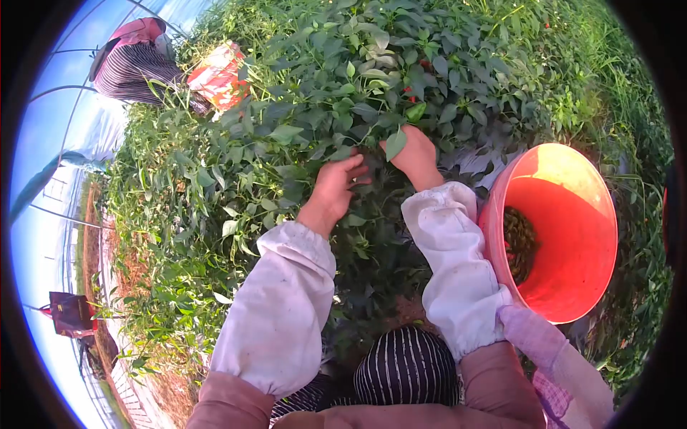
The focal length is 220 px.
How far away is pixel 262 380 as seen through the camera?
179 mm

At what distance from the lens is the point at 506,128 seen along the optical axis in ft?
1.475

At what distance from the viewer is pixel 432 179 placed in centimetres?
32.3

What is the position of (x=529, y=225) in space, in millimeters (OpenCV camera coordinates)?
(561, 31, 492)

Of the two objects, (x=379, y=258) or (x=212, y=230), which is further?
(x=212, y=230)

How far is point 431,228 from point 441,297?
10.2cm

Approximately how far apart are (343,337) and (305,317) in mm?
338

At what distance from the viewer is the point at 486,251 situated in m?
0.284

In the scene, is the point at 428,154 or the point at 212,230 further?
the point at 212,230

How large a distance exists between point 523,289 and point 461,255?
0.405 meters

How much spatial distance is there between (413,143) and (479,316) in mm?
274

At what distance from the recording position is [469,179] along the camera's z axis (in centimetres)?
55.2

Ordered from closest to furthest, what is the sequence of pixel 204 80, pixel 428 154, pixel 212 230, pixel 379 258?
pixel 428 154 < pixel 379 258 < pixel 212 230 < pixel 204 80

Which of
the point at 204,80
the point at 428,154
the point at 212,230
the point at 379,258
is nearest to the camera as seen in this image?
the point at 428,154

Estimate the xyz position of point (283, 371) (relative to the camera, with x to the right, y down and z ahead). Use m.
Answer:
(-0.072, 0.182, 0.201)

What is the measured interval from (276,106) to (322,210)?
192mm

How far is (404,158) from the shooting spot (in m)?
0.339

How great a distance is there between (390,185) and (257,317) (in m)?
0.341

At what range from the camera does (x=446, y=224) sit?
28.5 centimetres

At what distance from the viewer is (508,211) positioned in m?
0.526

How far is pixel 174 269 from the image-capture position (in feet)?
1.180

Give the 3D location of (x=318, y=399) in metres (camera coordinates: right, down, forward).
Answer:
(-0.061, 0.420, 0.368)

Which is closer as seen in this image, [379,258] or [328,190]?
[328,190]
